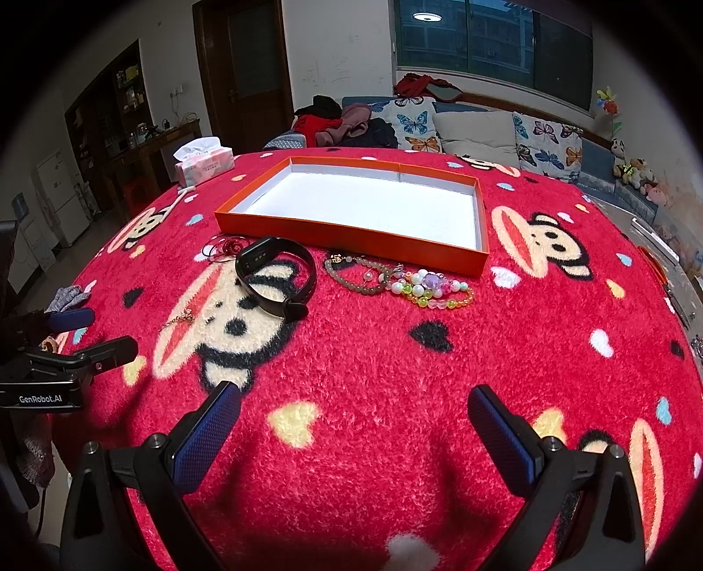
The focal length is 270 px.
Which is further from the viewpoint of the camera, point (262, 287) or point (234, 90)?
point (234, 90)

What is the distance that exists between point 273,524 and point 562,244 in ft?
1.302

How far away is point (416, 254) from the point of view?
236mm

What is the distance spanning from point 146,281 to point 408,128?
1.753 metres

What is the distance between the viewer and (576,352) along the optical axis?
0.528 feet

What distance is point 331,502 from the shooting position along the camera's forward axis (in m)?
0.115

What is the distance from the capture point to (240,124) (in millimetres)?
2033

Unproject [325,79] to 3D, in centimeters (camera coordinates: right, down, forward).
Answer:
(-20.4, -169.8, 151.3)

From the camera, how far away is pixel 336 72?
146.4 cm

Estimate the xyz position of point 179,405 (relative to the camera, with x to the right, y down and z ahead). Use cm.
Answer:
(-12.4, 7.3, 15.5)

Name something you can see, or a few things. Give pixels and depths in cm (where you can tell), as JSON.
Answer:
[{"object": "red blanket", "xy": [396, 360], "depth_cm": 17.6}, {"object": "colourful bead bracelet", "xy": [433, 290]}, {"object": "black band", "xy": [277, 281]}, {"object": "orange tray", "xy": [352, 237], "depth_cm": 24.7}]

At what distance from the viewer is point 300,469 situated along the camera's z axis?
0.129m

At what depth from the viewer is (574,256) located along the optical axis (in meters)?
0.243

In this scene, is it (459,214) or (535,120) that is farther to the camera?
(535,120)

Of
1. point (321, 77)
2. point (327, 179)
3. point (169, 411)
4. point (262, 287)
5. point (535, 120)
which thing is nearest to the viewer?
point (169, 411)

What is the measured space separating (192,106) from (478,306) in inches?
114.09

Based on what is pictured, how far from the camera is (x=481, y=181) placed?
0.383 meters

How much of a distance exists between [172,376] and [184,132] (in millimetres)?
2626
